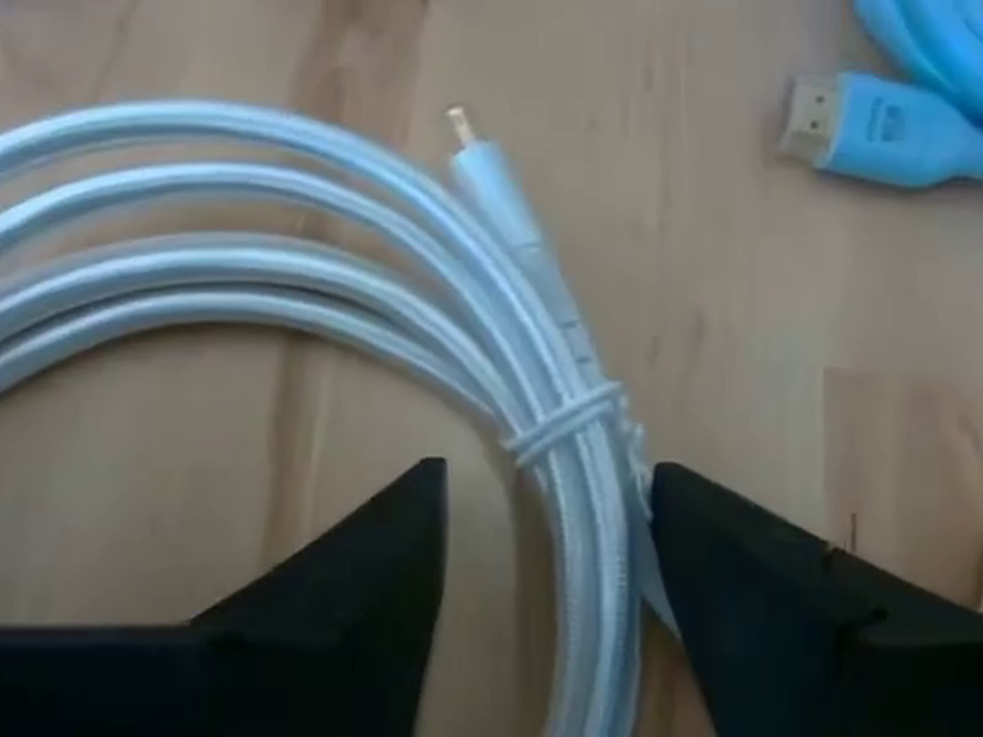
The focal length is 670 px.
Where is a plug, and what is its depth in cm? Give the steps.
Pixel: (875, 129)
Edge pixels: (902, 185), (923, 89)
Apparent span = √((923 − 902)² + (185 − 89)²) = 98 px
True span ≈ 1.9 cm
Distance = focal length × true span ÷ apparent span = 670 × 1.9 ÷ 98 = 13.0 cm
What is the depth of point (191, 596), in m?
0.100
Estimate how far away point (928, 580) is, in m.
0.119
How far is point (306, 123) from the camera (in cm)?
9.9
